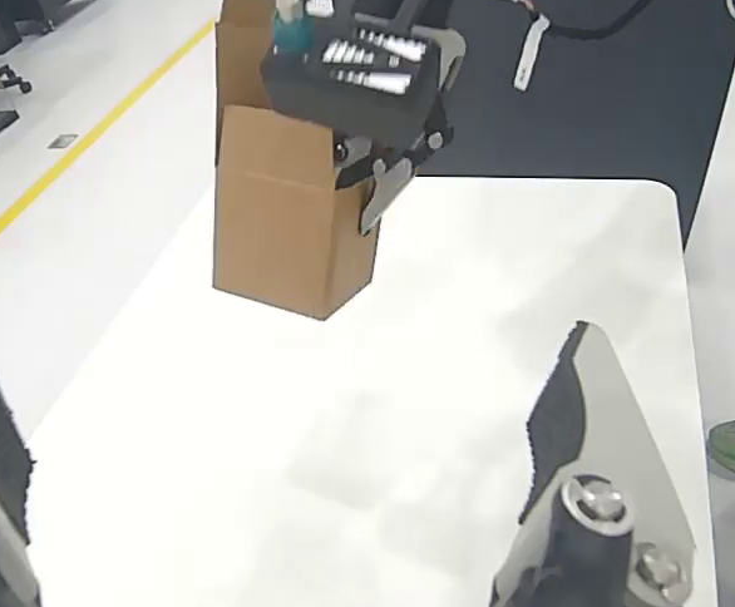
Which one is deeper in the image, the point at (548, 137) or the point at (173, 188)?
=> The point at (173, 188)
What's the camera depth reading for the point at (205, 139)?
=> 2.38 meters
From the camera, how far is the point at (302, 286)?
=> 0.36 meters
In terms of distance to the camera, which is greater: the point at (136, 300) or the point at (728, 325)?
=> The point at (728, 325)
